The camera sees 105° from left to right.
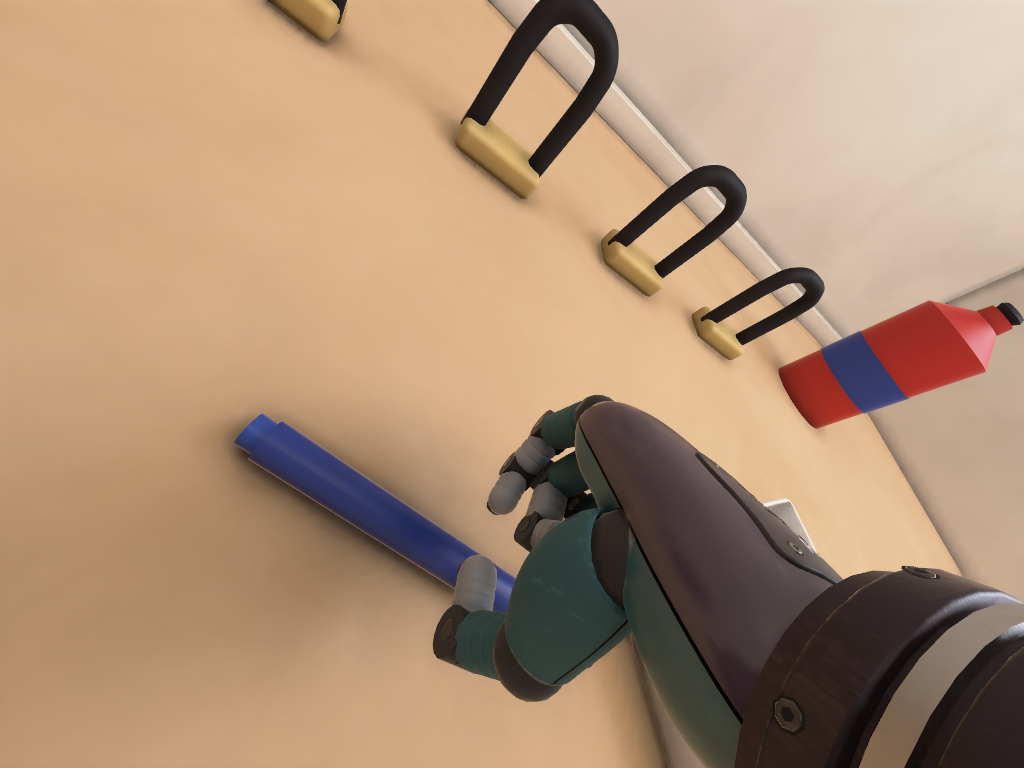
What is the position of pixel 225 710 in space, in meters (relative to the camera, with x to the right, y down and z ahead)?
(-0.097, 0.110, 0.132)

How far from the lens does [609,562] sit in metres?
0.09

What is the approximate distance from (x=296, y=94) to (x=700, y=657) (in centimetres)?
40.2

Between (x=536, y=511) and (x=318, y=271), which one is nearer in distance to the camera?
(x=536, y=511)

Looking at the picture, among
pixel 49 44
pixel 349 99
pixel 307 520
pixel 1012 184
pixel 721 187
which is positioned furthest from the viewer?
pixel 1012 184

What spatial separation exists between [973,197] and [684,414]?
1.37 m

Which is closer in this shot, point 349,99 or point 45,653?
point 45,653

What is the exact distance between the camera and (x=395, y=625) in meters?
0.17

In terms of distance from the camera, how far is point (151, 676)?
0.413ft

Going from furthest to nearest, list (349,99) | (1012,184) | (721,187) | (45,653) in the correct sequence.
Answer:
(1012,184) → (721,187) → (349,99) → (45,653)

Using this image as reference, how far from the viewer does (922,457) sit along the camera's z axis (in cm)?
128.7

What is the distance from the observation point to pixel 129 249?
0.18 metres

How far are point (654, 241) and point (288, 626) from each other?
76.3 centimetres

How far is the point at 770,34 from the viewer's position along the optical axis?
83.7 centimetres

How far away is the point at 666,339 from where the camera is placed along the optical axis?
53.8 cm

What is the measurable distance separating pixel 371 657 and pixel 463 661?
2.54 inches

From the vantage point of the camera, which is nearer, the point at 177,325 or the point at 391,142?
the point at 177,325

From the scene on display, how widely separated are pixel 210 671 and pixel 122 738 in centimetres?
2.3

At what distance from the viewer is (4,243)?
15.2cm

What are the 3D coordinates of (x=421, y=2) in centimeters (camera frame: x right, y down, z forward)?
(-12.6, -53.3, 54.8)

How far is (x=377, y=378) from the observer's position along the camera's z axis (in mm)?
228

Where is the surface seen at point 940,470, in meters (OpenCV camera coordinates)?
(1.357, 0.274, 1.242)

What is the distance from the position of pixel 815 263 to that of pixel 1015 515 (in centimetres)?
88.4
